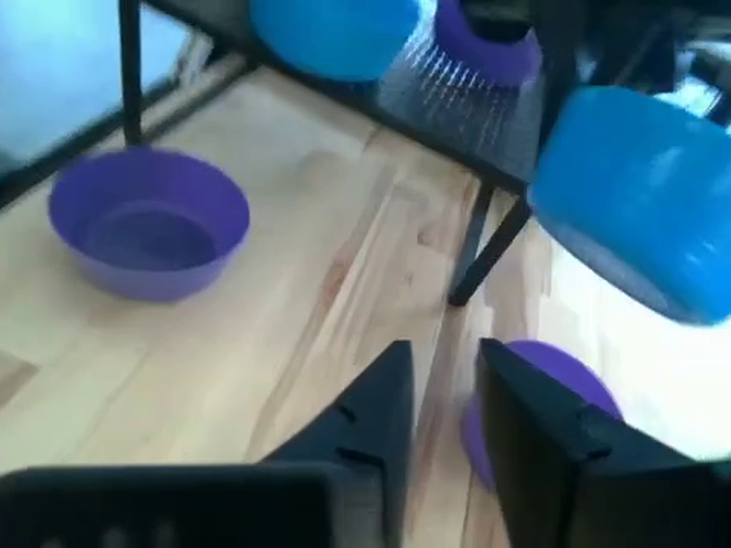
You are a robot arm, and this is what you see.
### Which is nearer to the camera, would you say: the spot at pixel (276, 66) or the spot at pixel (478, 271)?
the spot at pixel (276, 66)

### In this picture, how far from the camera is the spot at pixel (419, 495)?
11.9 inches

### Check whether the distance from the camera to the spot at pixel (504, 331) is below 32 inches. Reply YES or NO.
YES

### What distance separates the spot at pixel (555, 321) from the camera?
17.5 inches

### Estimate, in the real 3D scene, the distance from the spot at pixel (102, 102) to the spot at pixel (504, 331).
16.2 inches

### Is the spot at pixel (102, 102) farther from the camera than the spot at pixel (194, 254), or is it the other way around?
the spot at pixel (102, 102)

